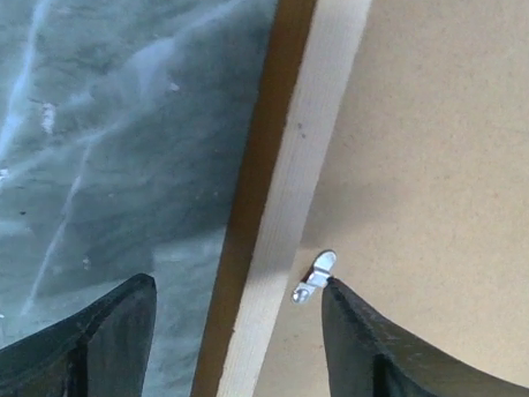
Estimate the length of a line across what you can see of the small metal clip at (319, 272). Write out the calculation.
Physical size ≈ 2.4 cm
Edges: (298, 303), (335, 251)
Size in the image = √((335 − 298)² + (303 − 251)²) = 64 px
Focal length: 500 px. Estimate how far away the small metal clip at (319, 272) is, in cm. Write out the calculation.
Distance from the camera = focal length × physical size ÷ size in the image = 500 × 2.4 ÷ 64 = 18.8 cm
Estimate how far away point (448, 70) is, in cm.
15.5
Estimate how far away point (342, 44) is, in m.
0.127
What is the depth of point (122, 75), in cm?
12.3
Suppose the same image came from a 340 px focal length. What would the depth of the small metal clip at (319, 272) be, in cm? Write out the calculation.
Distance from the camera = focal length × physical size ÷ size in the image = 340 × 2.4 ÷ 64 = 12.8 cm
